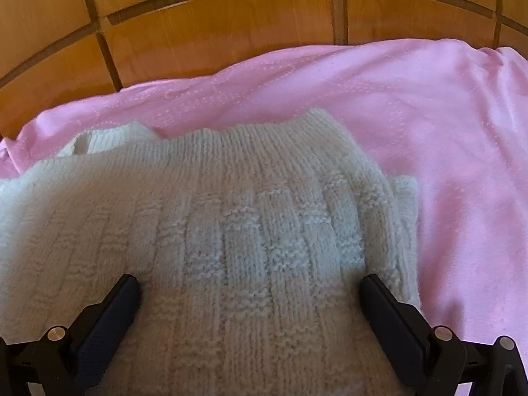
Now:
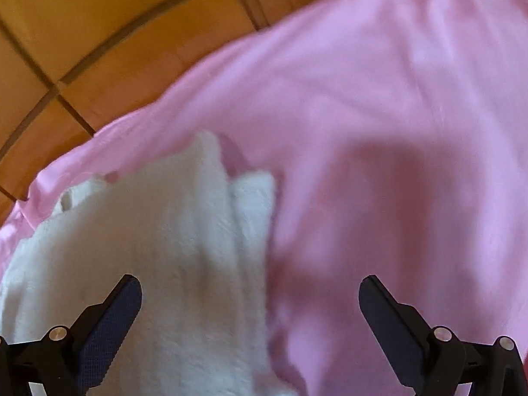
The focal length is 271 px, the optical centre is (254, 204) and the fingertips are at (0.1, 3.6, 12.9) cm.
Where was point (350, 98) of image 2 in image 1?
[448, 133]
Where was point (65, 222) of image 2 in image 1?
[76, 168]
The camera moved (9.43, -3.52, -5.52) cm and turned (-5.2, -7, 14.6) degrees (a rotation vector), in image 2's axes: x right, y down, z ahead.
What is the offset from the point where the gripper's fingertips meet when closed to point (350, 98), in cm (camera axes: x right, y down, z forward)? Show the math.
Match in image 1: (448, 133)
Lens distortion: too large to triangulate
Depth ≈ 22.7 cm
Right of the camera ≈ 9.0 cm
Down from the camera ≈ -9.9 cm
From the fingertips = (right, down, depth) − fingertips = (9.0, -9.9, 22.7) − (0.1, 3.6, 12.9) = (8.9, -13.5, 9.8) cm
Is that point where the fingertips would close? no
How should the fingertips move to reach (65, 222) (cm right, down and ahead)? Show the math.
Match in image 1: (76, 168)
Lens distortion: too large to triangulate
Depth ≈ 25.2 cm
Right of the camera ≈ -21.4 cm
Down from the camera ≈ 2.1 cm
From the fingertips = (right, down, depth) − fingertips = (-21.4, 2.1, 25.2) − (0.1, 3.6, 12.9) = (-21.5, -1.5, 12.3) cm
Is that point where the fingertips would close? no
